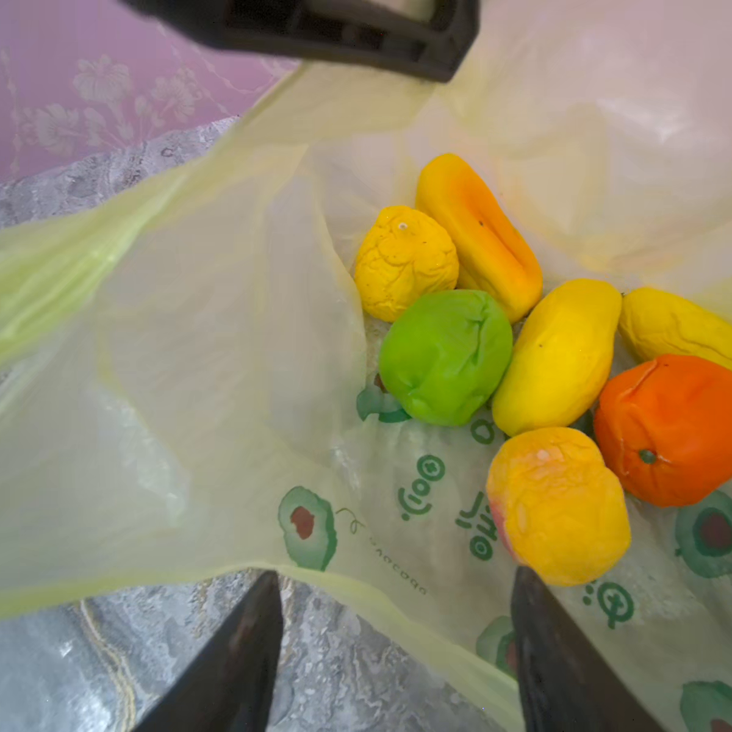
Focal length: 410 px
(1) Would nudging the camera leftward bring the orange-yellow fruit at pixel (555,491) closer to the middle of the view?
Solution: no
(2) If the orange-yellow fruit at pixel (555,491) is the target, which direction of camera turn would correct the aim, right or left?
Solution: right
